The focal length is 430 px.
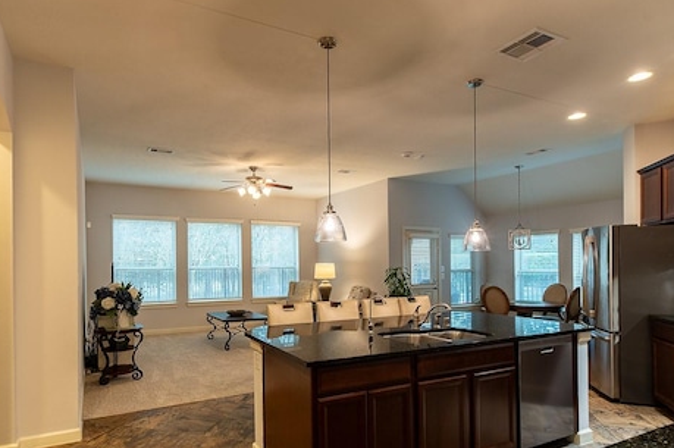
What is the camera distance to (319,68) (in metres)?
3.35

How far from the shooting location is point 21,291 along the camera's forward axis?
299 cm

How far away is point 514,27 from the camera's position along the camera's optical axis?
288 centimetres

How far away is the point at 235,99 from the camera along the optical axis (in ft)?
12.9

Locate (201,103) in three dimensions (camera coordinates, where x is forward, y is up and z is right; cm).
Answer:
(400, 112, -128)

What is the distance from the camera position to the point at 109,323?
4.87 metres

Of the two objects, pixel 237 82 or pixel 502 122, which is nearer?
pixel 237 82

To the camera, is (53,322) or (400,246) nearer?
(53,322)

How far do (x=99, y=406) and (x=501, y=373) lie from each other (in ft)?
12.2

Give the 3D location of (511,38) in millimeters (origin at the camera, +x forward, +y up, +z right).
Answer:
(3020, 1234, 1162)

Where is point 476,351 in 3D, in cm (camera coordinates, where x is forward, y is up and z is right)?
(280, -84, 90)

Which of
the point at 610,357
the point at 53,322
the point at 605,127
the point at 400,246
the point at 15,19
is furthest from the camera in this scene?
the point at 400,246

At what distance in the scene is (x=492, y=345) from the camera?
9.42 feet

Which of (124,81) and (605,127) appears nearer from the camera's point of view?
(124,81)

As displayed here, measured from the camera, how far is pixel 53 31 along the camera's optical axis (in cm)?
271

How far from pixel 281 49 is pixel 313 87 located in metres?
0.69

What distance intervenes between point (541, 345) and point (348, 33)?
253 cm

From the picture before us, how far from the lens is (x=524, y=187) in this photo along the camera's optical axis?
8207 millimetres

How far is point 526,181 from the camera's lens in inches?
316

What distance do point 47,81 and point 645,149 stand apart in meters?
5.89

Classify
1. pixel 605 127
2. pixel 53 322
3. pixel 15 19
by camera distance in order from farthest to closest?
pixel 605 127 > pixel 53 322 > pixel 15 19

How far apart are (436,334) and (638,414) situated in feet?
7.52

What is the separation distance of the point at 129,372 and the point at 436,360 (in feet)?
13.4
